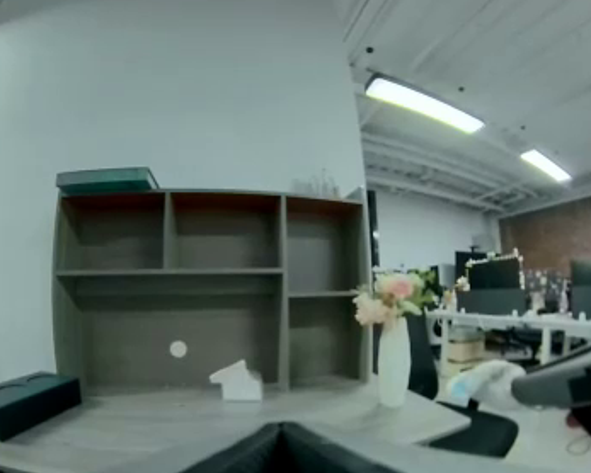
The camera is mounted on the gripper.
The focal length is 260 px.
foreground pick, the point at [467, 315] vs the point at [87, 215]: The point at [87, 215].
larger camera distance the point at [183, 172] or the point at [91, 194]: The point at [183, 172].
camera depth of the point at [94, 264]: 63.7 cm.
the point at [94, 332] depth: 59.0 cm.
the point at [140, 242] camera depth: 69.5 cm.
